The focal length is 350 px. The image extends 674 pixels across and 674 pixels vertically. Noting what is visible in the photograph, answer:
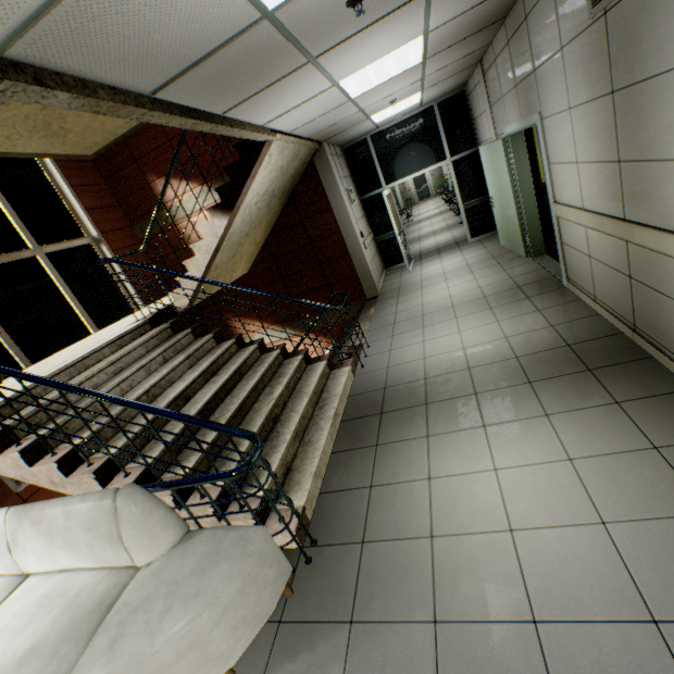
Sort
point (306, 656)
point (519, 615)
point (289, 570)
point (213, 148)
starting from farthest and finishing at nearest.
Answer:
point (213, 148)
point (289, 570)
point (306, 656)
point (519, 615)

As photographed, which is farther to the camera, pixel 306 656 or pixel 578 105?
pixel 578 105

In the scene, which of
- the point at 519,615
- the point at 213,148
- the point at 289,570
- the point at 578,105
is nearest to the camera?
the point at 519,615

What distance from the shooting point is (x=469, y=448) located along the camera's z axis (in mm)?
2873

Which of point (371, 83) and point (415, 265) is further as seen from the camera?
point (415, 265)

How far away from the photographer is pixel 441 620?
1.87 metres

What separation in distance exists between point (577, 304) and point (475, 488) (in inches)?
117

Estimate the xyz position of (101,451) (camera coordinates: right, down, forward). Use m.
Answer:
(-1.91, 0.93, 2.84)

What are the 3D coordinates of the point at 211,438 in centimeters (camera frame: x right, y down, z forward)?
(-119, 96, 329)

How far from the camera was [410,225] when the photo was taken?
52.0 feet

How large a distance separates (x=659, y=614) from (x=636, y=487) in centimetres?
72

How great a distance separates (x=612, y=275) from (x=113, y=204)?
9489 millimetres

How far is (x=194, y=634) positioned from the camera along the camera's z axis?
181cm

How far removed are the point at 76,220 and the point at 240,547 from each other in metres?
8.08

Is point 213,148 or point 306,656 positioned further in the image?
point 213,148

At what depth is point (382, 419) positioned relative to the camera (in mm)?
3708

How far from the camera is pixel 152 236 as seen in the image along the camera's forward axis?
846cm

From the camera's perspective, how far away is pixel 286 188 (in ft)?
21.8

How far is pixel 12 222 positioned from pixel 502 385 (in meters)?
8.30

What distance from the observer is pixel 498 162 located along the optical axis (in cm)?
604

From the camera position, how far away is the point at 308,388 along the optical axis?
4.25m

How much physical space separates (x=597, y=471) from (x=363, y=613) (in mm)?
1754

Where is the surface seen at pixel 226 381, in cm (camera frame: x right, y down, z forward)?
(-130, 52, 411)
